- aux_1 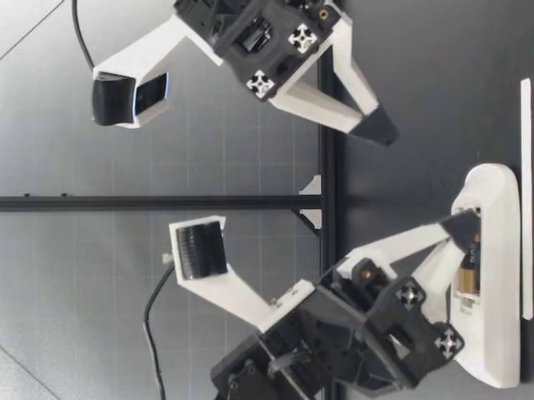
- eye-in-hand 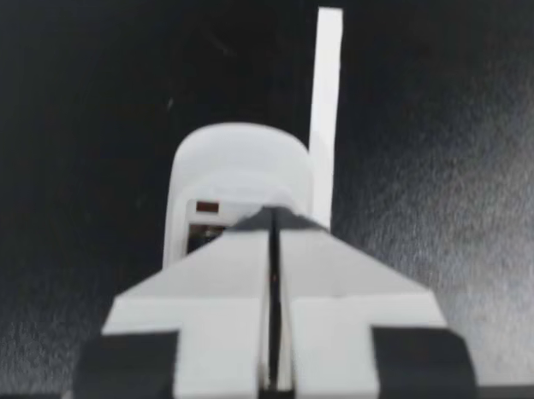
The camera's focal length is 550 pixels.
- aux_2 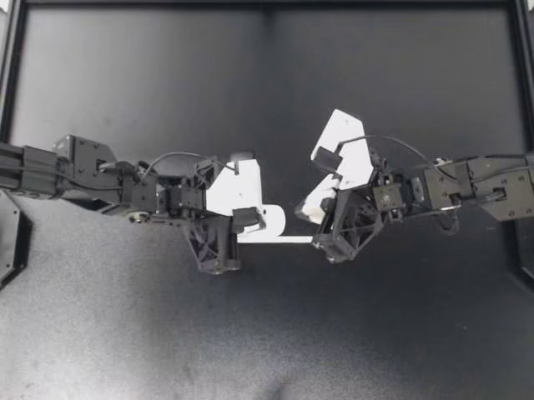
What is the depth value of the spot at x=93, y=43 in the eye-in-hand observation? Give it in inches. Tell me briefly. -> Maybe 7.5 in.
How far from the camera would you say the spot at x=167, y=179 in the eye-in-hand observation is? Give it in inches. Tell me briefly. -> Its depth is about 7.4 in.
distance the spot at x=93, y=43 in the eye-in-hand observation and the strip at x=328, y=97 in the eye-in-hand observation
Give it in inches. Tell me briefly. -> Looks like 3.3 in.
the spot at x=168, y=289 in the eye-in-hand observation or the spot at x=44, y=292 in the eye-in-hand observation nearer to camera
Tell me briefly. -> That's the spot at x=168, y=289 in the eye-in-hand observation.
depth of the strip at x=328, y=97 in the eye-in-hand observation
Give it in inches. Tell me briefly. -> Roughly 7.4 in.
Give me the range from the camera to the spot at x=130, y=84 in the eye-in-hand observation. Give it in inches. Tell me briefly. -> 7.4 in, roughly.
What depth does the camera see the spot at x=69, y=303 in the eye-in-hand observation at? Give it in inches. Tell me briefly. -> It's 7.2 in away.
